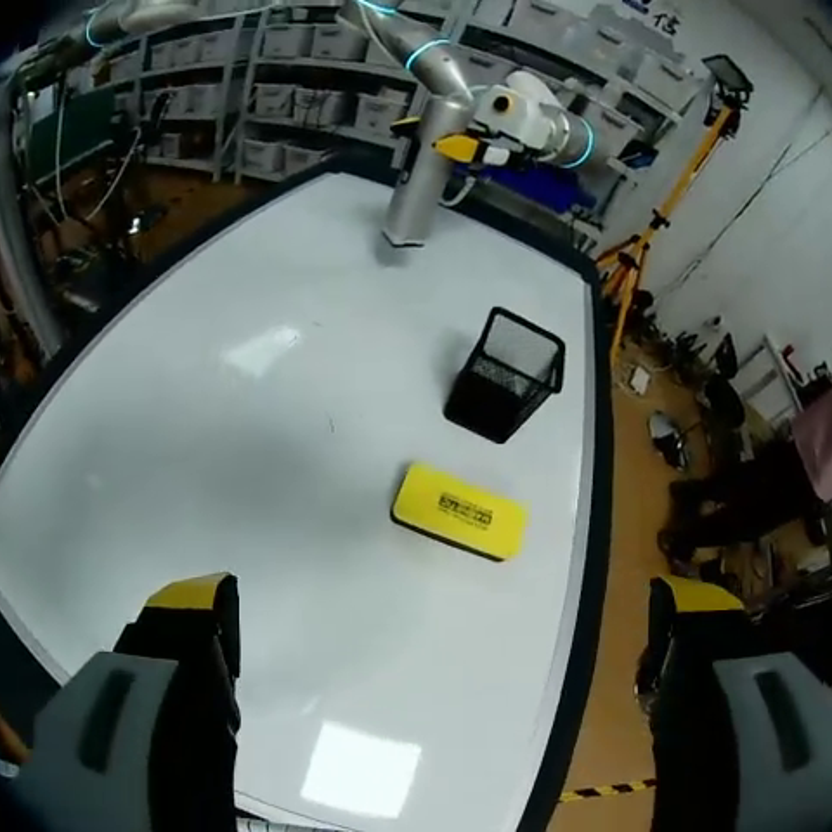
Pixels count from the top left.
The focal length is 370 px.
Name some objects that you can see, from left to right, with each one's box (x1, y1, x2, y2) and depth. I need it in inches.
1. gray storage bin: [241, 139, 284, 177]; 65.7 in
2. gray storage bin: [284, 146, 322, 175]; 65.6 in
3. yellow whiteboard eraser: [392, 463, 527, 562]; 11.3 in
4. black mesh pen holder: [444, 307, 565, 444]; 14.1 in
5. yellow tripod: [596, 55, 752, 369]; 61.6 in

